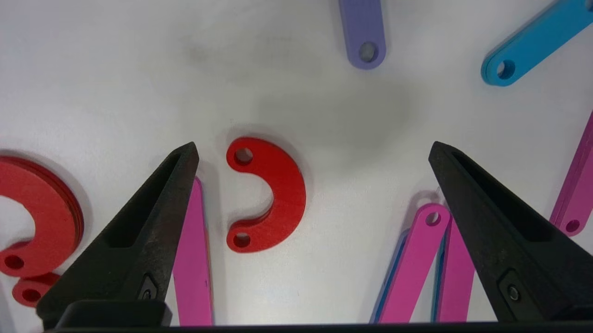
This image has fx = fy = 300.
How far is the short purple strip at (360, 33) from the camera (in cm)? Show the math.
True size ~ 1.9 cm
Edges: (344, 36), (384, 30)
Apparent size = sqrt((384 - 344)**2 + (36 - 30)**2) = 40 px
Distance from the camera = focal length * true size / apparent size = 300 * 1.9 / 40 = 14.2 cm
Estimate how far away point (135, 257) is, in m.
0.071
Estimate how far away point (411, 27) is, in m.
0.151
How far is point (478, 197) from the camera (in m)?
0.090
